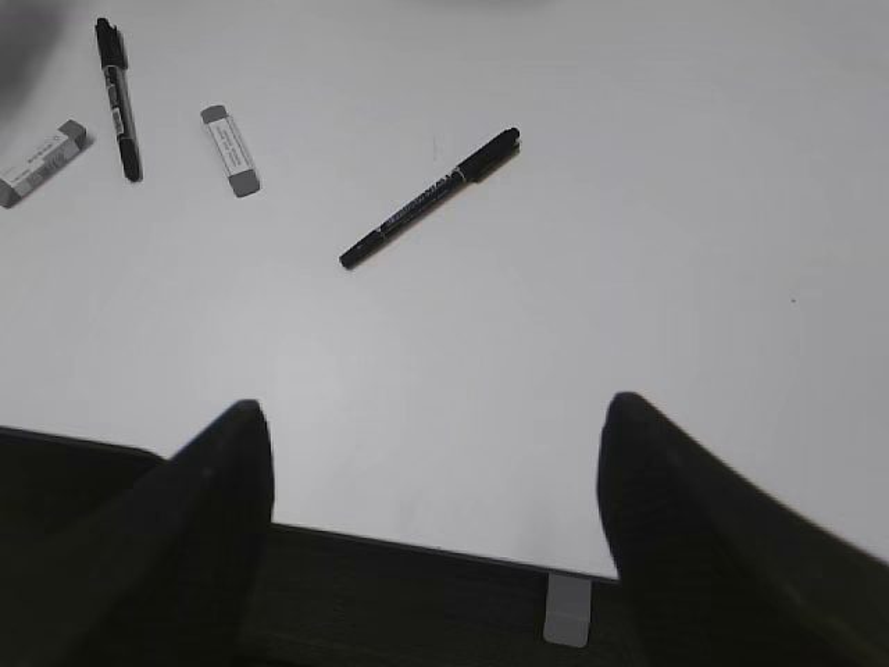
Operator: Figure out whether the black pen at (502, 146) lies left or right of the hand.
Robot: right
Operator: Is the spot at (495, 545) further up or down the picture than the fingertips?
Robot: Down
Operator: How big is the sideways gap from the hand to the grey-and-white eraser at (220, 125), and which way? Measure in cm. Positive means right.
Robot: -12.7
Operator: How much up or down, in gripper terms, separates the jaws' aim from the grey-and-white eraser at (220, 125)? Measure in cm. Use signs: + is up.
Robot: 0.2
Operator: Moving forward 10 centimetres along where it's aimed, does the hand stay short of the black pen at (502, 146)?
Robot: Yep
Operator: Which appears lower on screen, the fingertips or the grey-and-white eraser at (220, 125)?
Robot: The fingertips
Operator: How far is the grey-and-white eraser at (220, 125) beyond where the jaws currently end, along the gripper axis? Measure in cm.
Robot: 32.8
